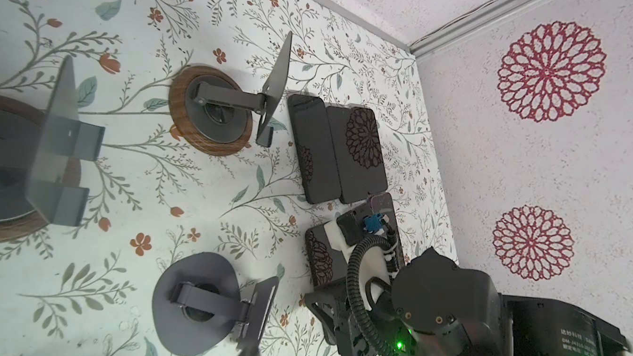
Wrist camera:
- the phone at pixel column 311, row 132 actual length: 14.7 cm
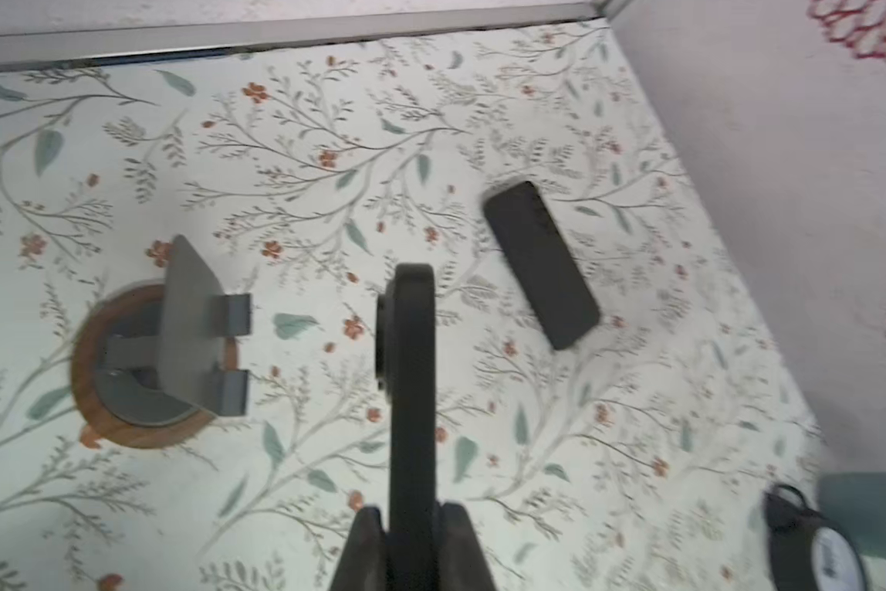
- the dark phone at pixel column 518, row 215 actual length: 14.5 cm
